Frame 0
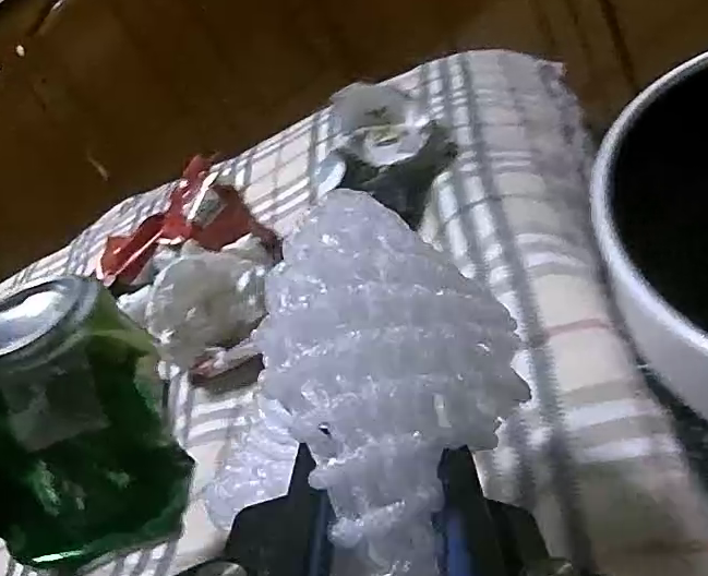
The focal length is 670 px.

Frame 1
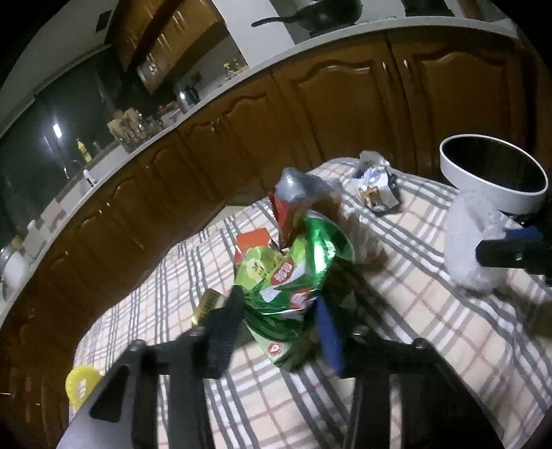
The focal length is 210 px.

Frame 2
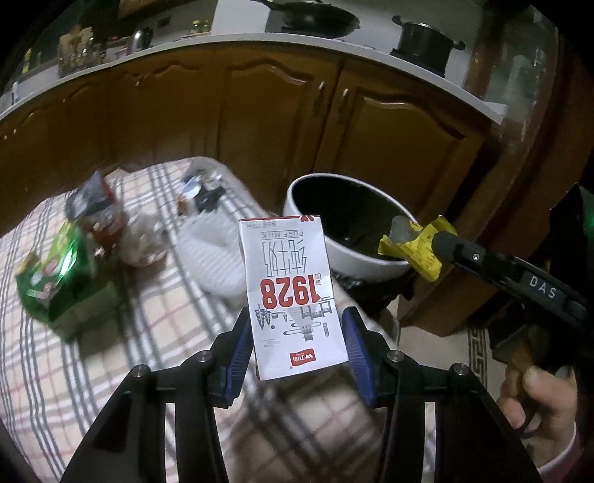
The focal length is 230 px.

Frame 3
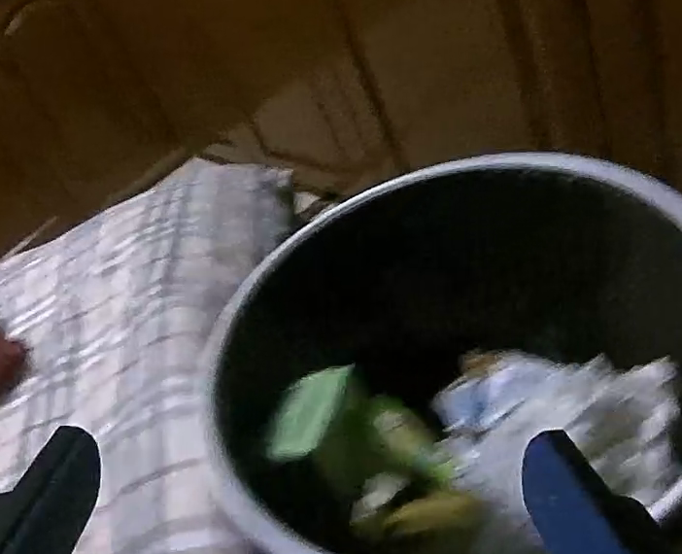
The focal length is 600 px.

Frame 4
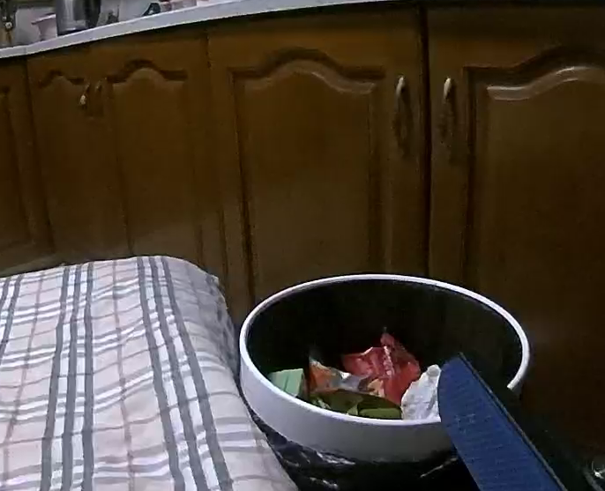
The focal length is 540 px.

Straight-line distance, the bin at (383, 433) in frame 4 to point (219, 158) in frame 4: 88.0 cm.
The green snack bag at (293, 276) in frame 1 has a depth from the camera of 12.0 cm.
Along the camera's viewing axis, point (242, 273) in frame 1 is 22.5 cm out.
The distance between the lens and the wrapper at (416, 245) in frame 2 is 18.3 cm.
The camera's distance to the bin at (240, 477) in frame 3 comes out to 19.4 cm.
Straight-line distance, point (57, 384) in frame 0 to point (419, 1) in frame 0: 117.4 cm.
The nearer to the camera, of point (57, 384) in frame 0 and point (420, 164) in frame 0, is point (57, 384) in frame 0.
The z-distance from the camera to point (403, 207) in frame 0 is 29.2 cm.
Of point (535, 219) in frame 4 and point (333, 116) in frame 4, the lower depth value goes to point (535, 219) in frame 4.
